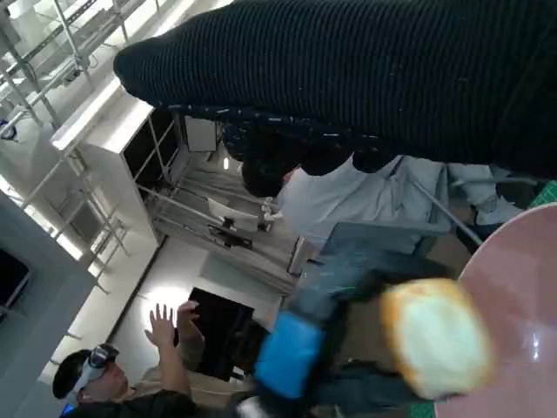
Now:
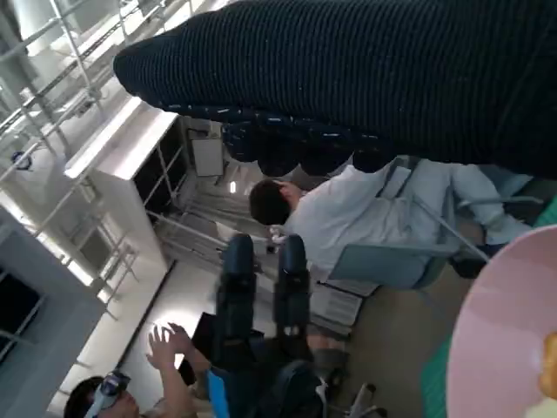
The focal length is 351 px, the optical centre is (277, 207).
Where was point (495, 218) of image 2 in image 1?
[487, 199]
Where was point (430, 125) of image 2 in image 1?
on the gripper
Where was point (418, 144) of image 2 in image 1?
on the gripper
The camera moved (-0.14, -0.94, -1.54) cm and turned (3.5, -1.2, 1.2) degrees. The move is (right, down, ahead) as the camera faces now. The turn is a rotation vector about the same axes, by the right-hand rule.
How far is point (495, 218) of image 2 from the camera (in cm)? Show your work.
Same point in image 1: (487, 199)
Lens distortion: small
With the camera's turn undone = (487, 199) rotated by (-3.5, 1.2, -1.2) degrees = (497, 216)
Parallax in x = 497 - 495 = 2 px, too small to triangulate
Estimated depth ≈ 119.4 cm
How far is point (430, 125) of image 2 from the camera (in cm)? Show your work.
Same point in image 1: it moves with the camera, so can't triangulate
Estimated depth ≈ 8.2 cm
